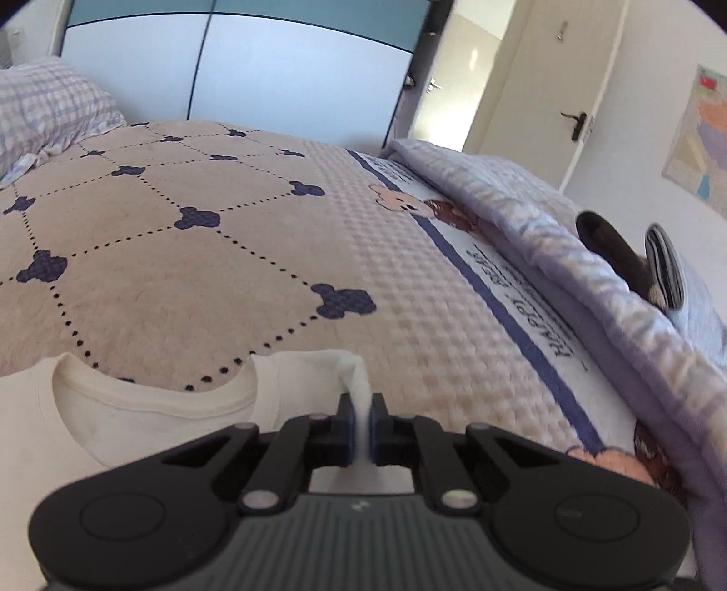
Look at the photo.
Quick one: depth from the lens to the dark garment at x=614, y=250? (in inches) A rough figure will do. 17 inches or so.
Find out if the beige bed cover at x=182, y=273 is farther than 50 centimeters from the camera no
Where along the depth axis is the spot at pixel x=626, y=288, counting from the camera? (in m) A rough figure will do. 0.35 meters, roughly.
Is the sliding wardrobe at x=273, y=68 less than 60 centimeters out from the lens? no
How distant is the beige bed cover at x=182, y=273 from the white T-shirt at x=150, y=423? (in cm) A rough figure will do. approx 17 centimeters
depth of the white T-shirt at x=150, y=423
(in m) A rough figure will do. 0.16 meters.
